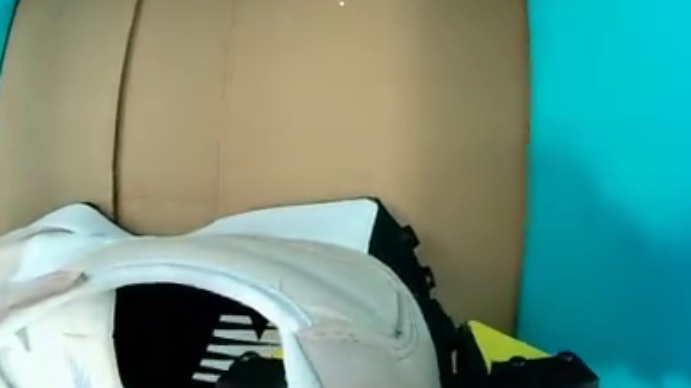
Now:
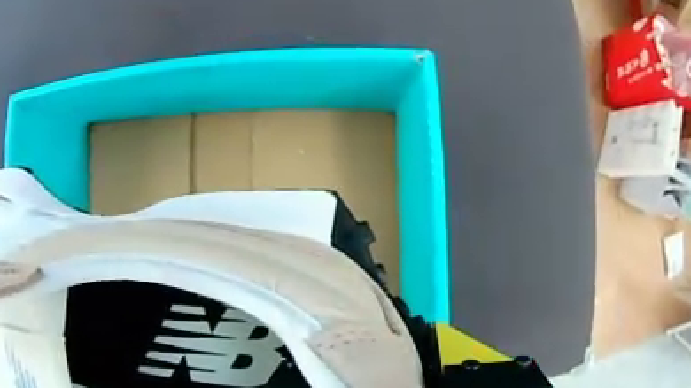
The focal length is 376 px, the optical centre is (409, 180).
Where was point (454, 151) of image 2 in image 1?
hidden
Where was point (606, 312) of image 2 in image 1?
hidden
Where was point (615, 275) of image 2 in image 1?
hidden
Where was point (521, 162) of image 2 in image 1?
out of view
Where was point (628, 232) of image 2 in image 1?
hidden
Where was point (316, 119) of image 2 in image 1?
out of view
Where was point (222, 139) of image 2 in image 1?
out of view
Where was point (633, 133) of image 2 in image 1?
out of view
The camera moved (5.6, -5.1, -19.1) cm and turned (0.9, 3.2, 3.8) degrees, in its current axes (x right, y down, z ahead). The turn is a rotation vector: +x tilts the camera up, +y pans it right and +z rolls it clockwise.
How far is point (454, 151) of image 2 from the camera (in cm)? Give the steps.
Same point in image 1: hidden, so can't triangulate
Estimated depth ≈ 38.6 cm
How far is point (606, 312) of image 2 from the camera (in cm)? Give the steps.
Same point in image 1: hidden, so can't triangulate
Estimated depth ≈ 128.8 cm
